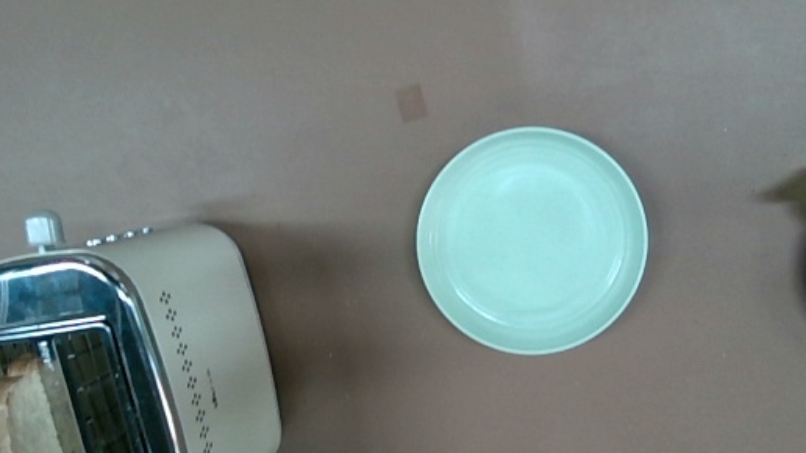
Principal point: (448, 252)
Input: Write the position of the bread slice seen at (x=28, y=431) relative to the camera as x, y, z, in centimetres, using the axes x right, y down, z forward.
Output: (-27.7, 11.9, 39.6)
